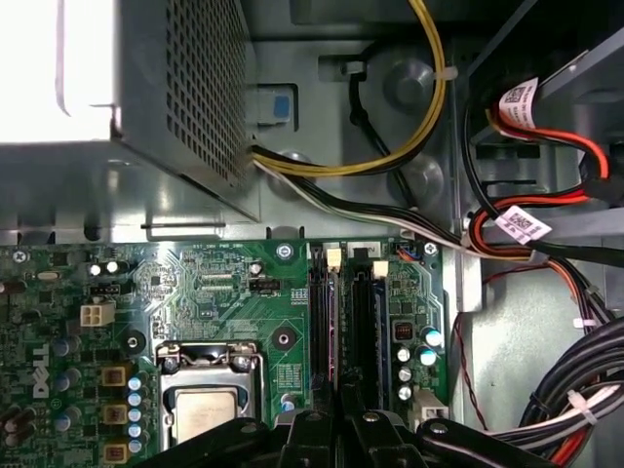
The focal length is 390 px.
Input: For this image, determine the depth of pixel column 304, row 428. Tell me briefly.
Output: Roughly 9.5 centimetres from the viewpoint.
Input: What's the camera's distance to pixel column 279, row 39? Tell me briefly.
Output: Pixel column 279, row 39 sits about 20.8 centimetres away.
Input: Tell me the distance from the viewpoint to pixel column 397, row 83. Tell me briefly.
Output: 20.6 centimetres from the camera.
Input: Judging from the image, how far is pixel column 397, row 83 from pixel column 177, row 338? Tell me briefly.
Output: I'd say 17.5 centimetres.
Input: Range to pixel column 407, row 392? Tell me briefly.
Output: Around 18.0 centimetres.
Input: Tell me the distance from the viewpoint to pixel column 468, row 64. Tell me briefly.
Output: The camera is 20.1 centimetres from pixel column 468, row 64.
